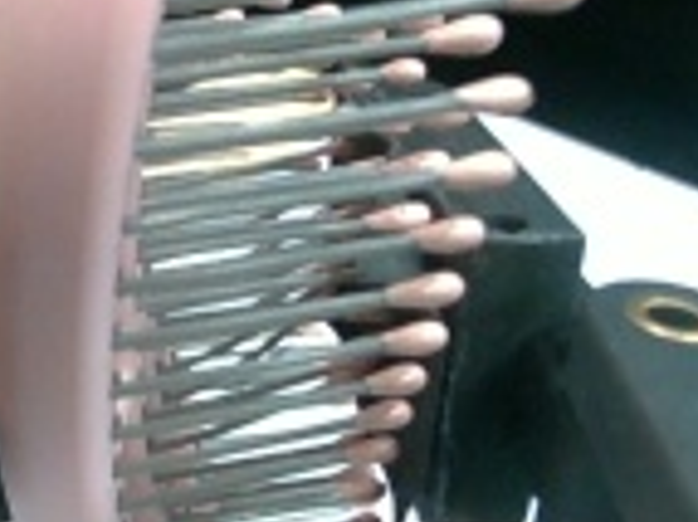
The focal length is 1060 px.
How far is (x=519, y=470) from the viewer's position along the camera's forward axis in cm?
9.8

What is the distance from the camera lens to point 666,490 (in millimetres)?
69

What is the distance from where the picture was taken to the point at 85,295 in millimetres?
63

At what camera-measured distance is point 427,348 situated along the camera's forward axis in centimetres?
8.9

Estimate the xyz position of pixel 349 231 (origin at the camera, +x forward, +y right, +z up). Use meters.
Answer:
(0.087, 0.000, 0.002)

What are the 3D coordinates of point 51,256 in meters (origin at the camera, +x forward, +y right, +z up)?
(0.061, -0.018, 0.000)

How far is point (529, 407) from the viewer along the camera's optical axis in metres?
0.095

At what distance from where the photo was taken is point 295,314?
3.40 inches

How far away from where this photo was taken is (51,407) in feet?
0.221

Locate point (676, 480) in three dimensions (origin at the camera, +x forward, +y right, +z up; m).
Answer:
(0.068, 0.018, -0.013)

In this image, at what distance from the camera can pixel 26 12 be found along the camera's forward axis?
55mm

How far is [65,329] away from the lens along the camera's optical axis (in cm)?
6.4
